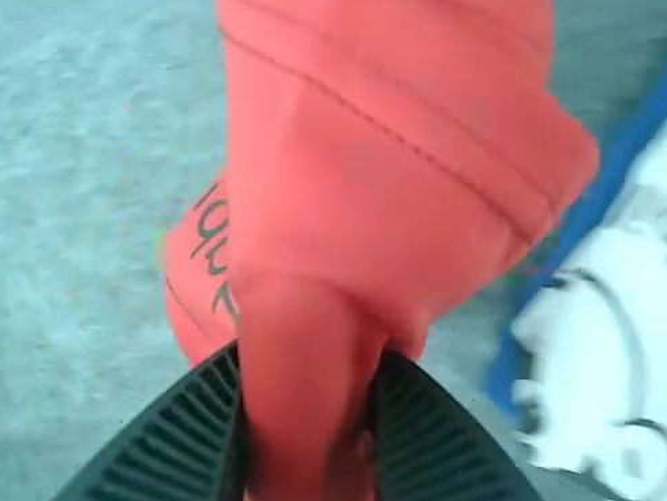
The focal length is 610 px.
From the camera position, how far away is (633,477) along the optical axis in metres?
0.195

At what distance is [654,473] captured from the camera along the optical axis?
193 millimetres

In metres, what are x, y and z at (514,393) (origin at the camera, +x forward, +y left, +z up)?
(0.225, -0.067, -0.053)

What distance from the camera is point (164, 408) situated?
105 millimetres

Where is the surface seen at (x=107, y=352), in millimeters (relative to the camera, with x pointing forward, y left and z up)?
(306, 111, -50)

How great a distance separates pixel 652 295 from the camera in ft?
0.648

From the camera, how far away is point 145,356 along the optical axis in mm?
302

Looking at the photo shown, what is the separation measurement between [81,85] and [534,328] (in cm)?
23.4

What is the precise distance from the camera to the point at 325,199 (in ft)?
0.357

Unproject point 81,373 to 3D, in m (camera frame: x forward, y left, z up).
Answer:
(0.309, 0.124, -0.061)

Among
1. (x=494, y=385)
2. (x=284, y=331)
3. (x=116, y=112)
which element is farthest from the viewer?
(x=116, y=112)

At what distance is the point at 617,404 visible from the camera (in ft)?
0.645

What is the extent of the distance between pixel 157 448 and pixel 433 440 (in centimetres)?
4.3

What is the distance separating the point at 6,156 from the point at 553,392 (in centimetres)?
27.3

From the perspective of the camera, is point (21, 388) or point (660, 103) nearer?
point (660, 103)

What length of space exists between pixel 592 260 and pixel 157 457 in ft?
0.536

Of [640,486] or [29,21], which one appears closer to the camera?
[640,486]

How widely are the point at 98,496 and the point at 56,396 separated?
0.252m

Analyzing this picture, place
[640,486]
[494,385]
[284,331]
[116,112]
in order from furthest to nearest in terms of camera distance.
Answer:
[116,112]
[494,385]
[640,486]
[284,331]

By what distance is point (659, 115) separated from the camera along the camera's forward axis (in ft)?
0.705

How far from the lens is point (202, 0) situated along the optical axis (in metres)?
0.284

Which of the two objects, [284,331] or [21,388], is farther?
[21,388]

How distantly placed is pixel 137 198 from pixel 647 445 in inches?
9.30
